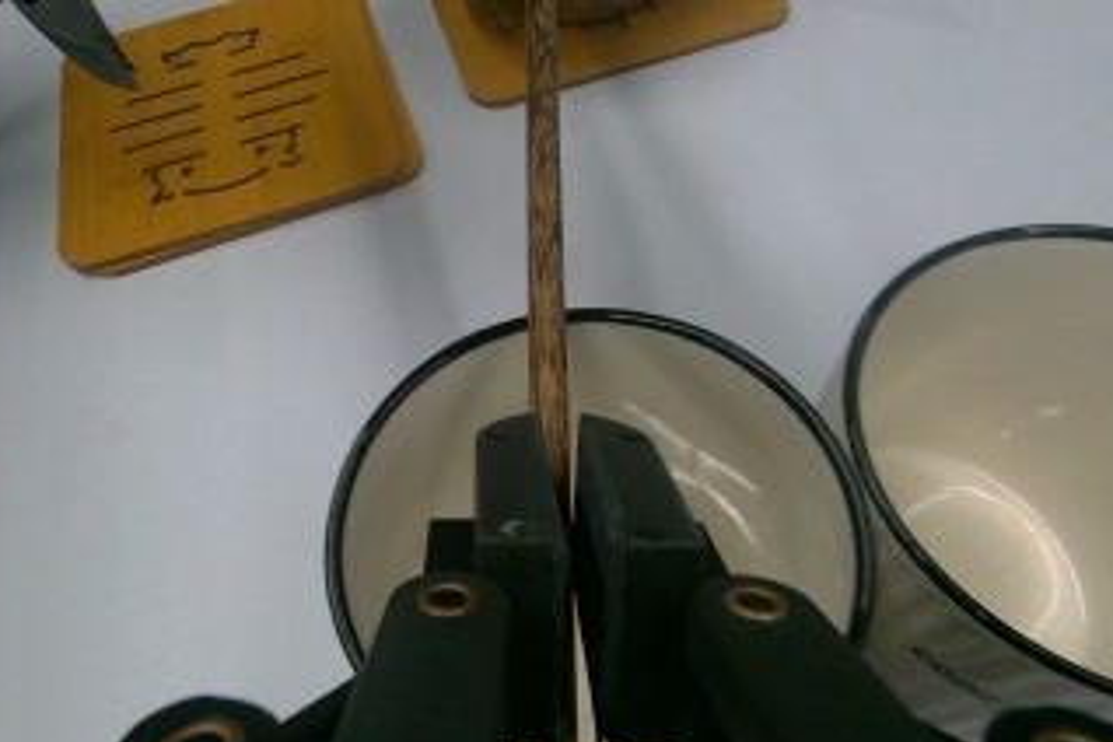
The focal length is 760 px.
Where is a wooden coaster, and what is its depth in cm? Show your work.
Location: (232, 134)
Endpoints: (60, 173), (389, 67)
Size in the image = sqrt((389 - 60)**2 + (173 - 67)**2) = 346 px
Real size ~ 14.6 cm
Depth = focal length * real size / size in the image = 760 * 14.6 / 346 = 32.1 cm
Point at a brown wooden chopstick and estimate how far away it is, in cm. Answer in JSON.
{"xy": [547, 246], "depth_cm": 11.7}
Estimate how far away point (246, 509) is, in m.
0.242
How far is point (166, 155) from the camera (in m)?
0.315
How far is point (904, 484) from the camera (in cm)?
20.7
